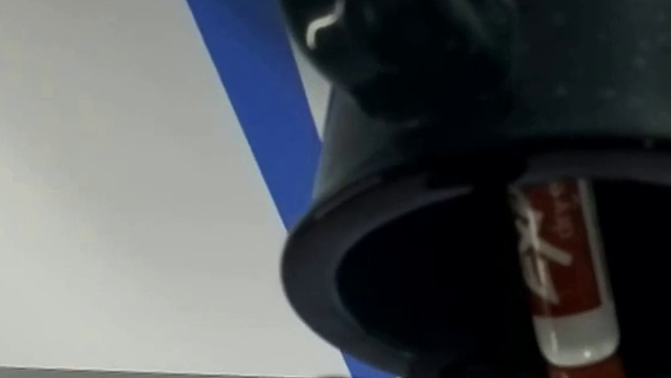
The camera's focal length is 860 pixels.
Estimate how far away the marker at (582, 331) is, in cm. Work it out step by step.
Actual size ≈ 1.6 cm
Edges: (537, 340), (617, 325)
Size in the image = √((617 − 537)² + (340 − 325)²) = 81 px
Distance from the camera = focal length × actual size ÷ size in the image = 860 × 1.6 ÷ 81 = 17.0 cm
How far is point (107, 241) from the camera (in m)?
0.335
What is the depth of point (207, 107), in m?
0.258
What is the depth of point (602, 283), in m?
0.171
